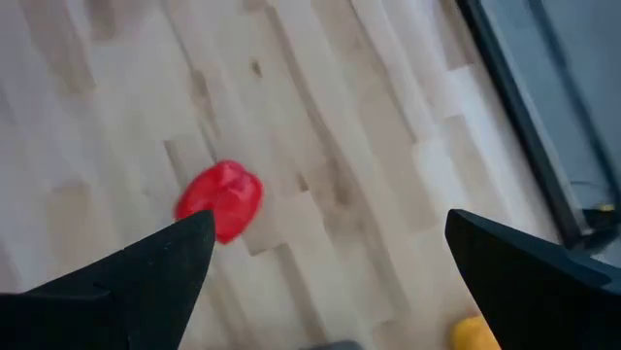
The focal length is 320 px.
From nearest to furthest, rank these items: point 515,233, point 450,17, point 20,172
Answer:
point 515,233
point 20,172
point 450,17

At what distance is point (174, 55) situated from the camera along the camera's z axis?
1.179 feet

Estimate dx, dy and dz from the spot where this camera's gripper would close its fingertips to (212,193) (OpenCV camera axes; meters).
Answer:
(-0.100, -0.002, 0.176)

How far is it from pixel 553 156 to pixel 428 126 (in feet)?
0.548

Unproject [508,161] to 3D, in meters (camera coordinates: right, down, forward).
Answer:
(0.255, -0.018, 0.403)

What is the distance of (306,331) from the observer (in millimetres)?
351

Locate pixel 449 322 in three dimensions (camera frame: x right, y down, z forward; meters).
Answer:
(0.166, 0.174, 0.374)

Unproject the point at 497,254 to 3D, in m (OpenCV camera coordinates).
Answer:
(0.050, 0.021, 0.084)

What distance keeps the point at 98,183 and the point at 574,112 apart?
59.0 centimetres

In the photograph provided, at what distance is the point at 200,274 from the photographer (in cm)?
9.6

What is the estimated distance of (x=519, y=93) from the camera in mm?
400

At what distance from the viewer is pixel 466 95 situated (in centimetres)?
40.3

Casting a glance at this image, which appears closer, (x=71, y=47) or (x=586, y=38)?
(x=71, y=47)

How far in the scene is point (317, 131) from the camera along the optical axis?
1.226 ft

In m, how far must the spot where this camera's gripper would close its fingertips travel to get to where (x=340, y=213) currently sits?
0.261

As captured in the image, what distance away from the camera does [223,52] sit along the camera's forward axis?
1.206ft

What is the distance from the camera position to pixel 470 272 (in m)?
0.096

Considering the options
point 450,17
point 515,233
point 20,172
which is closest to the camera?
point 515,233

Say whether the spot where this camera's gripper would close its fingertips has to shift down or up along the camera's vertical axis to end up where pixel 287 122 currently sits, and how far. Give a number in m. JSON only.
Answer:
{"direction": "up", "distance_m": 0.080}

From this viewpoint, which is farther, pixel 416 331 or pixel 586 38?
pixel 586 38

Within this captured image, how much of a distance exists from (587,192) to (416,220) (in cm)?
23.4

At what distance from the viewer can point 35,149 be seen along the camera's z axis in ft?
1.084

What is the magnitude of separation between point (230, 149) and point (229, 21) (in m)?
0.153

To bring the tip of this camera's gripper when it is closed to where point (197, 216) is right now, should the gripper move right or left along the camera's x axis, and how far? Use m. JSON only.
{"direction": "left", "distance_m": 0.046}

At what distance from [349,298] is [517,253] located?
0.309 metres

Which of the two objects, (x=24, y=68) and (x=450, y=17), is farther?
(x=450, y=17)

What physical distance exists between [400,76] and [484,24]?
0.132 m
